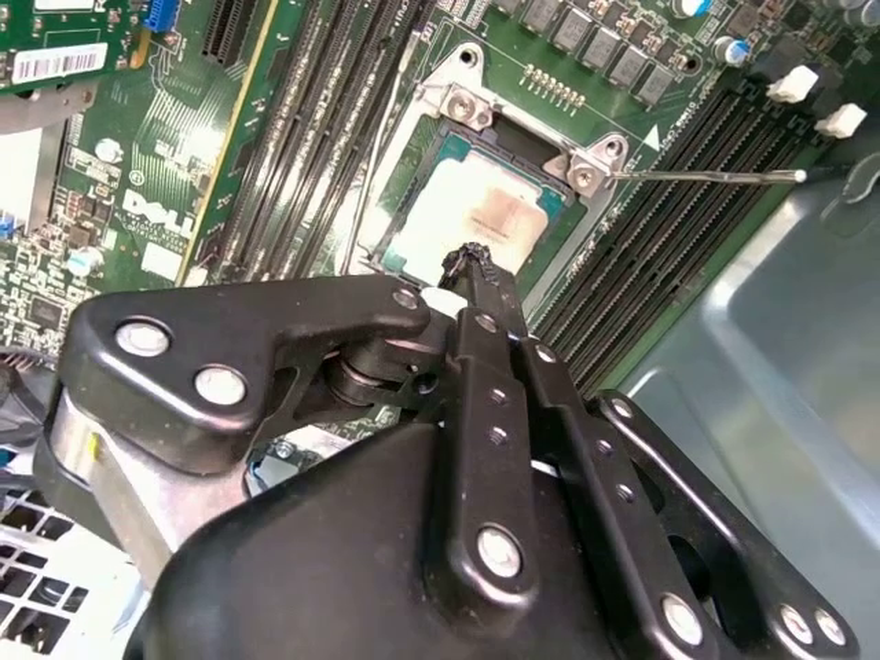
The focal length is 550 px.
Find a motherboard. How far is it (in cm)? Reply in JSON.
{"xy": [257, 140], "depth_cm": 17.7}
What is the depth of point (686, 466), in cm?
11.5
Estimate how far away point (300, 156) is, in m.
0.182
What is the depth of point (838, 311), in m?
0.161
